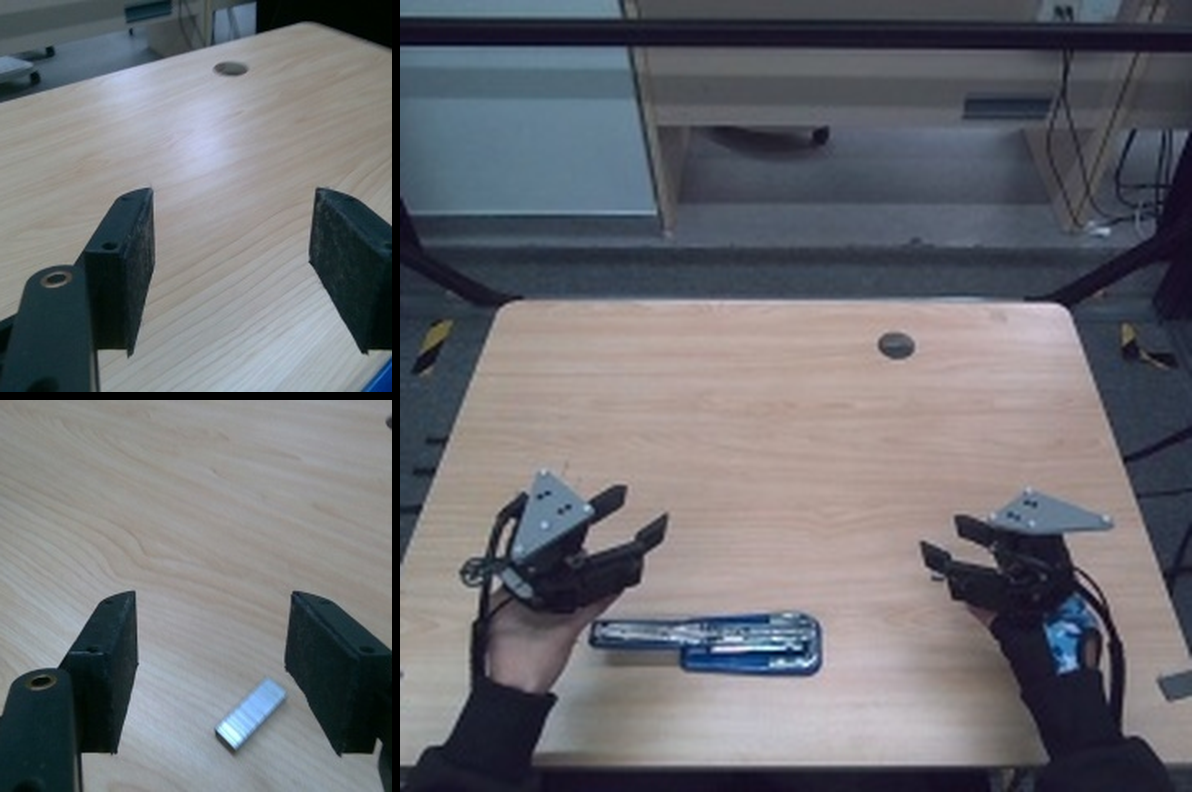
Prompt: Does the small ribbed metal staple strip seen at (250, 714) appear closer to the camera than the point at (211, 459) in this picture?
Response: Yes

Prompt: What's the depth to the point at (5, 601) in cm?
Response: 22.1

Prompt: Which is nearest the camera out of the point at (211, 572) and the point at (198, 640)?
Response: point at (198, 640)

Prompt: camera to the point at (327, 642) distance pls
(Unit: cm)
Response: 8.1

